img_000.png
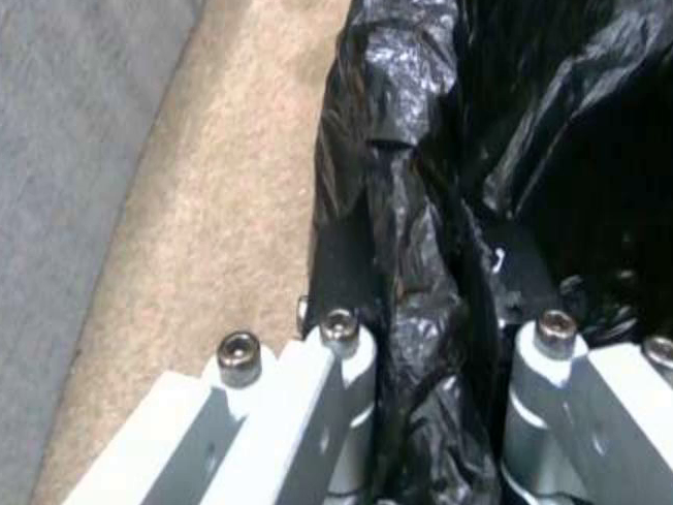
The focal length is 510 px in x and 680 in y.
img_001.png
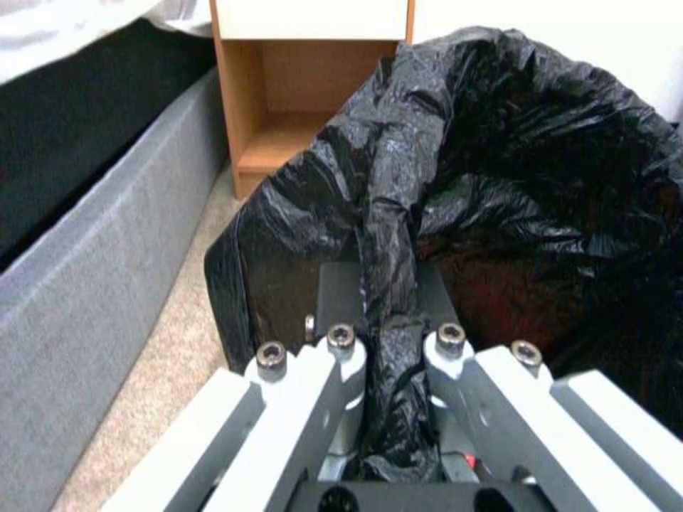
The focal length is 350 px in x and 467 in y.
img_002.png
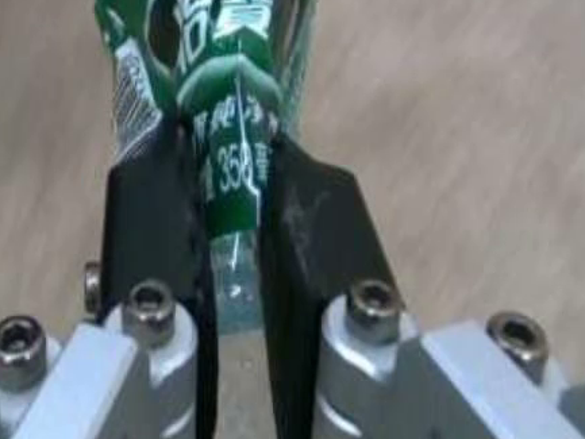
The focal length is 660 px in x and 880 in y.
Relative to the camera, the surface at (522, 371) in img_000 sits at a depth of 87 millimeters.
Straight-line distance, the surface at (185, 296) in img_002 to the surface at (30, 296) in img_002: 221 millimeters.
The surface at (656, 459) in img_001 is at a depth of 62 millimeters.
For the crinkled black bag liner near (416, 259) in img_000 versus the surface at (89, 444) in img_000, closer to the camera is the crinkled black bag liner near (416, 259) in img_000.
